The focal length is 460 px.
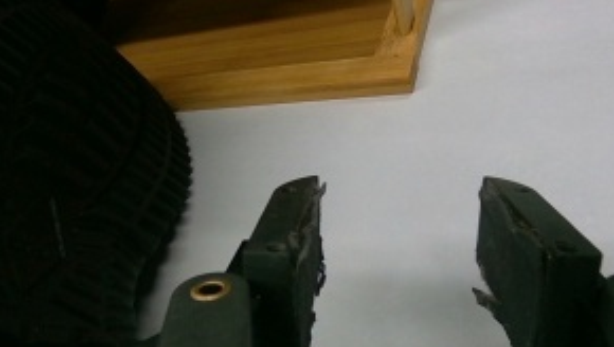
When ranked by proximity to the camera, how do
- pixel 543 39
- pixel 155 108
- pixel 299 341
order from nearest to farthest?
pixel 299 341 < pixel 543 39 < pixel 155 108

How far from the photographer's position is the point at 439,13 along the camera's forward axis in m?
0.251

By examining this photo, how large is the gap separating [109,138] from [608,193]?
7.41 inches

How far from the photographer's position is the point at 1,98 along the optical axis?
0.163 m

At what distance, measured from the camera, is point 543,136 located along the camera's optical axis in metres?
0.167

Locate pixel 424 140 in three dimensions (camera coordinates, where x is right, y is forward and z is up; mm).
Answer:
(49, 188, 14)

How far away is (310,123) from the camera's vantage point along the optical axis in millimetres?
224

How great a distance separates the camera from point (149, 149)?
0.700 feet

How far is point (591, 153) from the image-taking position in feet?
0.506

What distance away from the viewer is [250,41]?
0.295 m

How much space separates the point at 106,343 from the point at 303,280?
0.293 feet

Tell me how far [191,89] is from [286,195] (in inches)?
7.48

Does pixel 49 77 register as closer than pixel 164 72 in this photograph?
Yes

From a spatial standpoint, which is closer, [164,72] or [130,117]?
[130,117]

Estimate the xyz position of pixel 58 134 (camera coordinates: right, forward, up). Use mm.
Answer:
(-88, 176, 14)

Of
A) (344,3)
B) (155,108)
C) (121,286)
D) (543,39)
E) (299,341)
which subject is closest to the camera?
(299,341)

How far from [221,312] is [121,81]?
18.7cm

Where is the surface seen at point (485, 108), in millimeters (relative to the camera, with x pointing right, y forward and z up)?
(76, 188, 27)

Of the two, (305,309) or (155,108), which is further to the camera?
(155,108)

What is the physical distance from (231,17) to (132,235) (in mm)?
198

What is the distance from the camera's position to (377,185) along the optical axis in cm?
18.1

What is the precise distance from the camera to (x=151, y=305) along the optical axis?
182 millimetres
